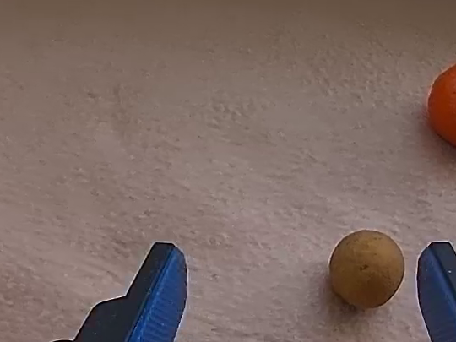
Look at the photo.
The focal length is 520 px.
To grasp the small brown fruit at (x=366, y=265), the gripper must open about 2.4 centimeters.
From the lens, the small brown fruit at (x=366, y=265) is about 15.5 centimeters away.
